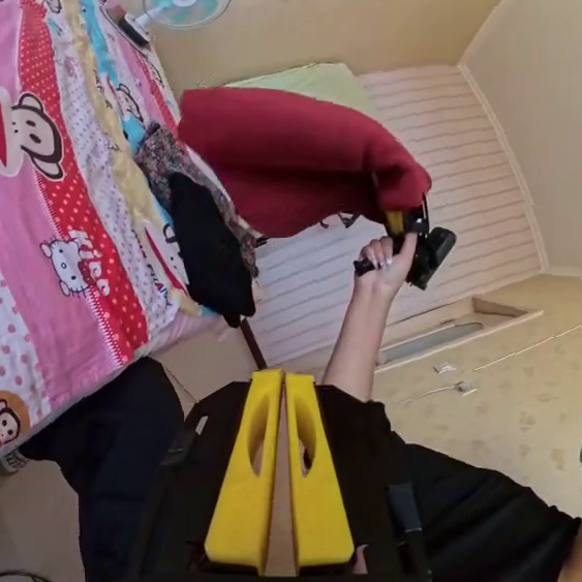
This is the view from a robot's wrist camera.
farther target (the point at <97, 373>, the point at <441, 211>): the point at <441, 211>
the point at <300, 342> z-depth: 9.0 ft
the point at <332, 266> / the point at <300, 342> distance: 2.5 ft
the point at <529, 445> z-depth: 2.0 ft
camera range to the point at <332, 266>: 8.2 ft
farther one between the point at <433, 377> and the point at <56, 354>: the point at <433, 377>
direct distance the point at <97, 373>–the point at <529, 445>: 3.5 ft
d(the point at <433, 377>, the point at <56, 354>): 4.8 ft
